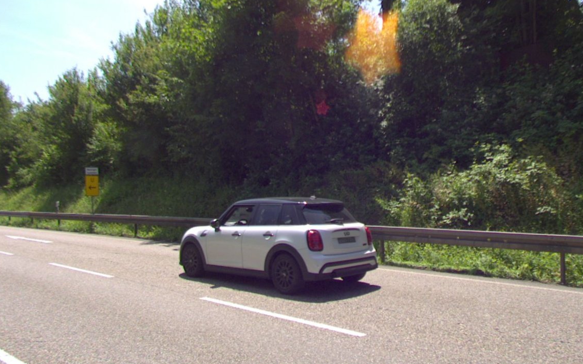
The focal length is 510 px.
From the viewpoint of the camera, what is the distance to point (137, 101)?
2551 centimetres

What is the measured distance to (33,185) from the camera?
4147 centimetres

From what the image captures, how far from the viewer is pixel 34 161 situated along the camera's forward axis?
4350cm

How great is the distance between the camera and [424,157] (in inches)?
618

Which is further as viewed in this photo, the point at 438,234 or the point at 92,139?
the point at 92,139

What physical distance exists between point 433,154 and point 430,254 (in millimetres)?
8815

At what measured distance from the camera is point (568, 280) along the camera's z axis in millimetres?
8661

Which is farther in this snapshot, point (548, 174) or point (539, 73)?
point (539, 73)

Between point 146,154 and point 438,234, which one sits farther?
point 146,154

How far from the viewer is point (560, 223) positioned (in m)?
10.5

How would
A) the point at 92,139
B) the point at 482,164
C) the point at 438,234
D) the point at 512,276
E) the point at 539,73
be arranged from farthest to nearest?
the point at 92,139, the point at 539,73, the point at 482,164, the point at 512,276, the point at 438,234

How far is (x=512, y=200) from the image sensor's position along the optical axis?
446 inches

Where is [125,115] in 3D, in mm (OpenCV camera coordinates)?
(-8263, -3251, 26375)

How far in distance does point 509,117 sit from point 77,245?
13800 millimetres

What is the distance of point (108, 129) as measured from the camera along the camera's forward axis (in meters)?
29.8

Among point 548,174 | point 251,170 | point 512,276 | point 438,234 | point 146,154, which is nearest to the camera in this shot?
point 438,234

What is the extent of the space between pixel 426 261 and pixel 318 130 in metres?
12.7

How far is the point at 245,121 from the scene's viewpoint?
20185mm

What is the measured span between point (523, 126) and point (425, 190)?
11.1 ft

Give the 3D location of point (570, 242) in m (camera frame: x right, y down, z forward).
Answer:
(4.87, 1.02, 8.60)

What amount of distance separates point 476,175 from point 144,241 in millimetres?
11694

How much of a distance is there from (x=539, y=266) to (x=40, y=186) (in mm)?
38497

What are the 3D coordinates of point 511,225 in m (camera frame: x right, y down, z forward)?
(4.96, 0.96, 11.21)
